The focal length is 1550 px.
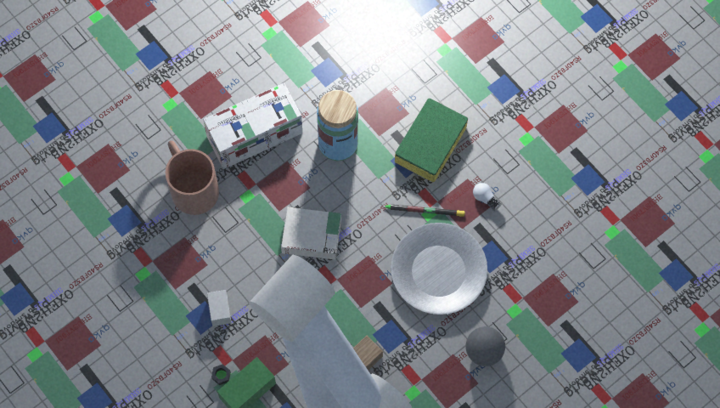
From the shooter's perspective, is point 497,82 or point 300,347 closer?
point 300,347

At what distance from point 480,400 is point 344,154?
17.08 inches

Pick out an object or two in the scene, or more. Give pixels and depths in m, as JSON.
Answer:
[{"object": "block", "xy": [247, 386], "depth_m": 2.253}, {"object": "ball", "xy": [485, 346], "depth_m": 2.262}]

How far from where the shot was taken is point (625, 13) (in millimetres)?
2521

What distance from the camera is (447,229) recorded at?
2370 mm

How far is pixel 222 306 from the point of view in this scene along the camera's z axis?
230.9cm

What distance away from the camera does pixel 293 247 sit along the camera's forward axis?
2345 mm

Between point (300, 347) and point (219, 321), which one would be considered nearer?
point (300, 347)

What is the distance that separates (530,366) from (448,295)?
0.163 m

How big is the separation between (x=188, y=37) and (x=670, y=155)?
79.2 centimetres

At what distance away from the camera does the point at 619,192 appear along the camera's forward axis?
7.908 feet

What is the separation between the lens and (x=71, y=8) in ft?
8.260

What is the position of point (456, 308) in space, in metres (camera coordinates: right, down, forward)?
(0.145, 0.156, 2.324)

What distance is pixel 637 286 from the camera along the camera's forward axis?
2357 millimetres

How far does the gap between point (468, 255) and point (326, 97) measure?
32.5 cm

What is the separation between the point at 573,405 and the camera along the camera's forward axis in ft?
7.517

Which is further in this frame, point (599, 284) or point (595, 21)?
point (595, 21)

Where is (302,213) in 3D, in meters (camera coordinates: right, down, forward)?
(-0.088, 0.015, 2.364)
